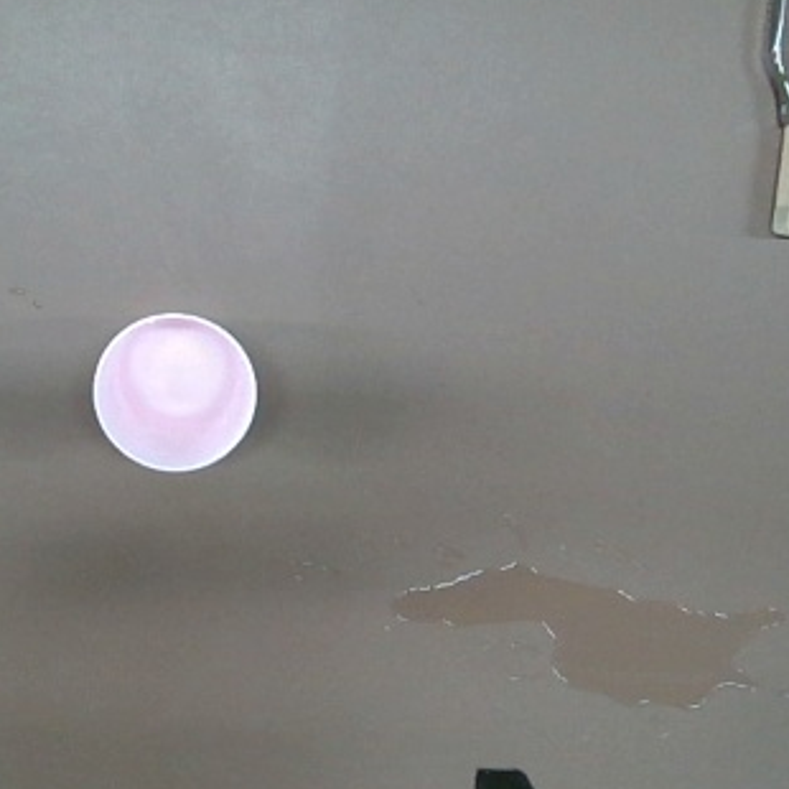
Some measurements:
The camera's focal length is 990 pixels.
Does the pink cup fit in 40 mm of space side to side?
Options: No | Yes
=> No
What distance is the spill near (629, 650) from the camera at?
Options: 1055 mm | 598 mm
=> 598 mm
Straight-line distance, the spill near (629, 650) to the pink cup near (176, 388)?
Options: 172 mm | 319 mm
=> 319 mm
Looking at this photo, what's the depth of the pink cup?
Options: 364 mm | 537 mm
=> 537 mm
